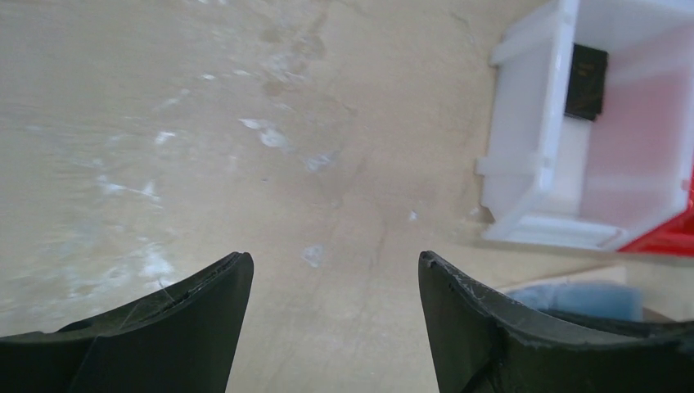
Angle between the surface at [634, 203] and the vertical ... 1°
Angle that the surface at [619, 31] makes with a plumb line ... 5°
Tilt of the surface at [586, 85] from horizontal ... 1°
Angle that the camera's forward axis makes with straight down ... 12°
